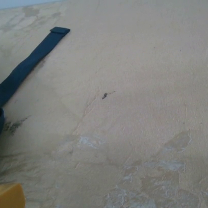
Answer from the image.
### State the gripper-frame displacement from the fingertips to the flat webbing strap located at (x=29, y=61).
Left: 121 millimetres, then up: 26 millimetres, then forward: 190 millimetres

